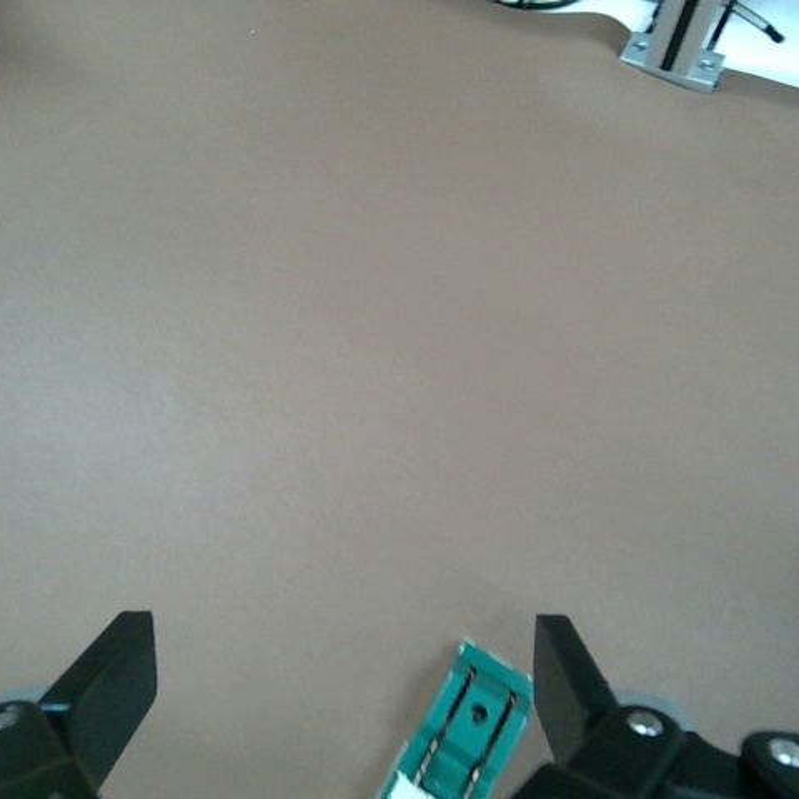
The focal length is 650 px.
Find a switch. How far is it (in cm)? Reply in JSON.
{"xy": [466, 741], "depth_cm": 29.6}
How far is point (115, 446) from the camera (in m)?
0.418
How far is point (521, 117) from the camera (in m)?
0.529
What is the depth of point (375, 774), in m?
0.332
